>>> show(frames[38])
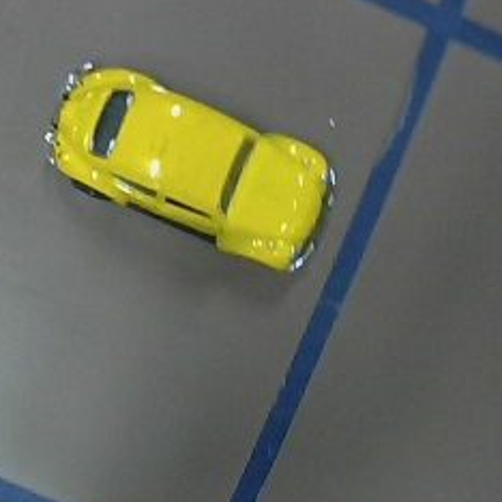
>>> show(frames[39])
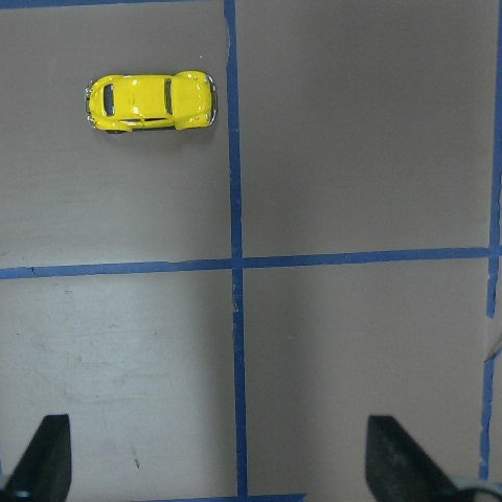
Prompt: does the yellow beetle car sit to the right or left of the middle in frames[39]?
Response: left

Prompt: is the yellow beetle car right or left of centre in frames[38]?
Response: left

